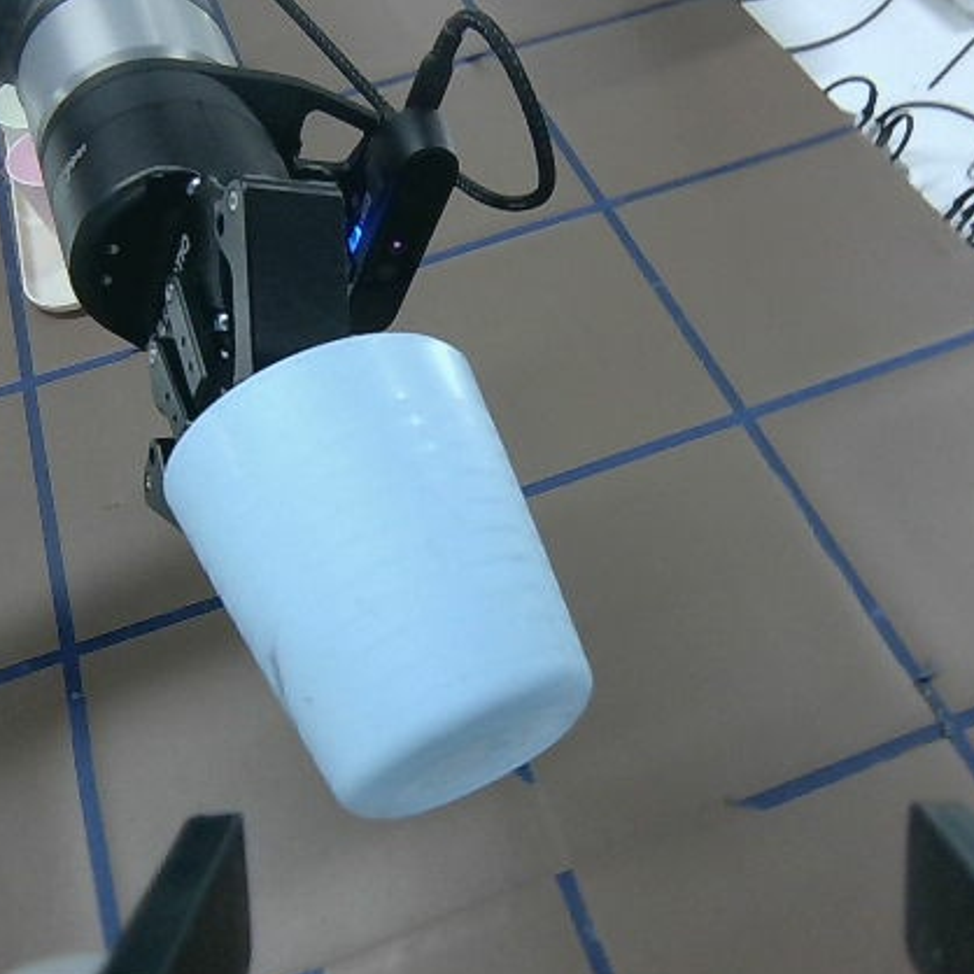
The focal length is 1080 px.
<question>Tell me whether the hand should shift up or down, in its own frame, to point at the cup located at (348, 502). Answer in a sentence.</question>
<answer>To aim directly at the cup located at (348, 502), the end effector must shift, in its own frame, up.</answer>
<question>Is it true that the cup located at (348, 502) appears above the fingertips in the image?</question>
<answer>Yes.</answer>
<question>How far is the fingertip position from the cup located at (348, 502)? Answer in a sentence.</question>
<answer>From the end effector fingertips to the cup located at (348, 502) it is 8.2 cm.</answer>
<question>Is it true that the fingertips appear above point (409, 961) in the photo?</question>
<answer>Yes.</answer>
